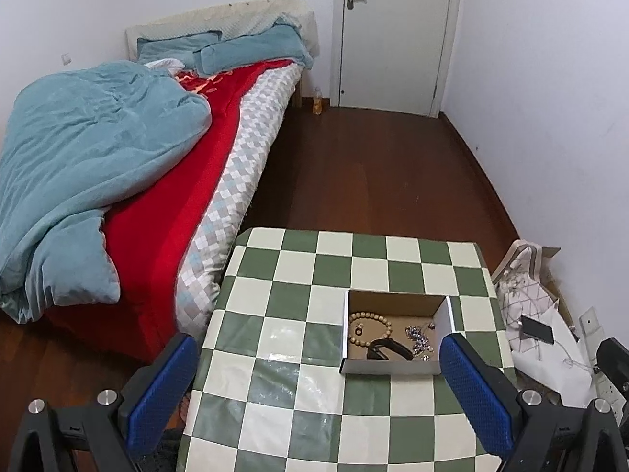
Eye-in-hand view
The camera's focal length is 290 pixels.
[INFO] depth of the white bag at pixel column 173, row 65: 149.6 centimetres.
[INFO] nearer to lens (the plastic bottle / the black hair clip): The black hair clip.
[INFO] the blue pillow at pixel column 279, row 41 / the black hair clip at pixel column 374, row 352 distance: 195.4 centimetres.
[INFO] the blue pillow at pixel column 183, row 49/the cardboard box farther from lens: The blue pillow.
